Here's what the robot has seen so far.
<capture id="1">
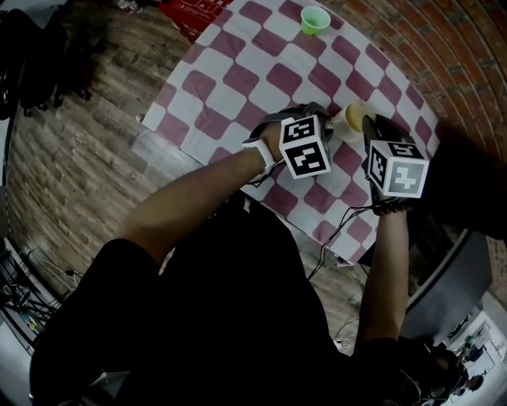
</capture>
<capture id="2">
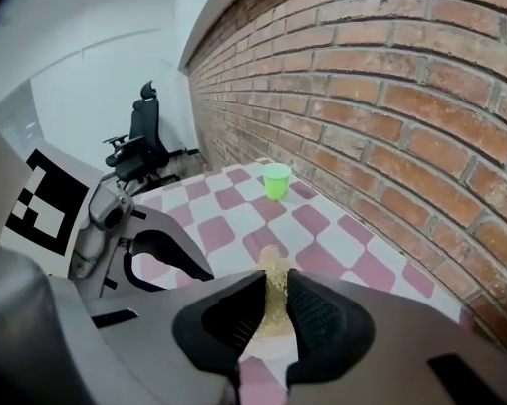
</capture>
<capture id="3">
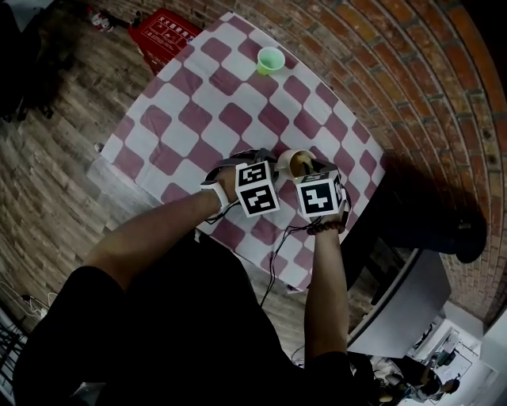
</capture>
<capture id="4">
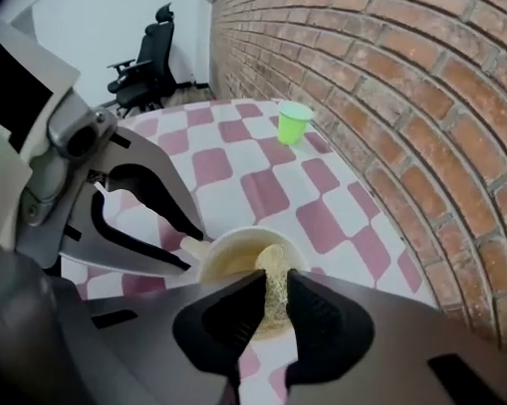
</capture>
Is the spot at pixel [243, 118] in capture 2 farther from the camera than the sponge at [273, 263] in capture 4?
Yes
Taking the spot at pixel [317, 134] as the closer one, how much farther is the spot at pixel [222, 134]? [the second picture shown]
Around 74.3 centimetres
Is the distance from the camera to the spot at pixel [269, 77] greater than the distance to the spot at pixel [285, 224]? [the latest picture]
Yes
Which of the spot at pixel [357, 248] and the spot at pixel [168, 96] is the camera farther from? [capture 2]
The spot at pixel [168, 96]
